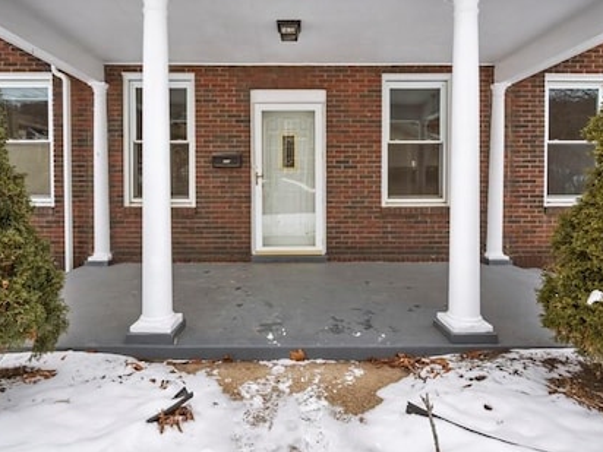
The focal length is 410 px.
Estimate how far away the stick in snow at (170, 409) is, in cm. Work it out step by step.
Edges: (148, 423), (187, 388)
Real size ≈ 30.5 cm
Size in the image = sqrt((187 - 148)^2 + (423 - 388)^2) = 52 px
Distance = focal length * real size / size in the image = 410 * 30.5 / 52 = 240.5 cm
